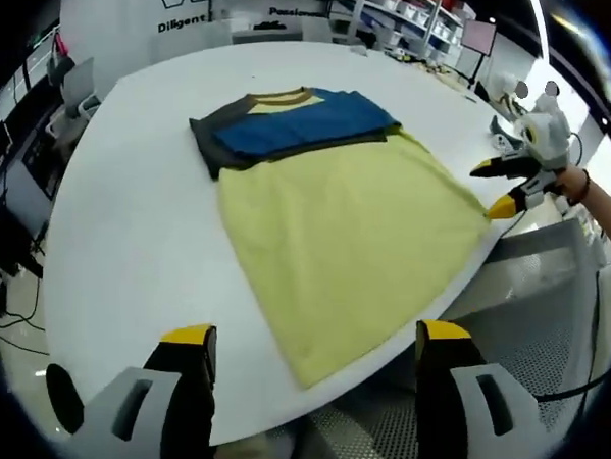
the spot at (293, 70) depth value = 47.2 centimetres
depth of the spot at (300, 283) = 18.5 centimetres
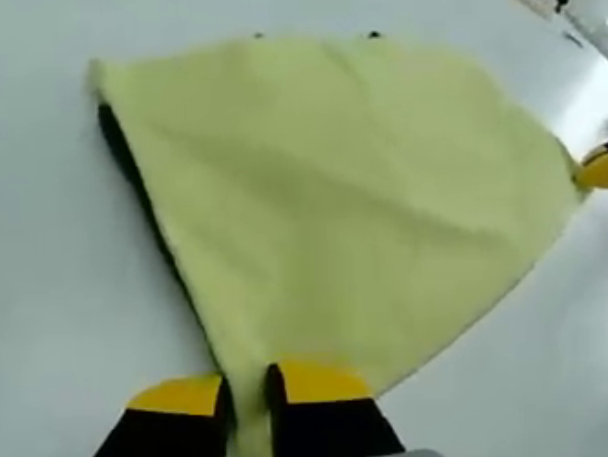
the spot at (146, 154) depth value = 15.6 centimetres
depth of the spot at (428, 194) = 19.5 centimetres
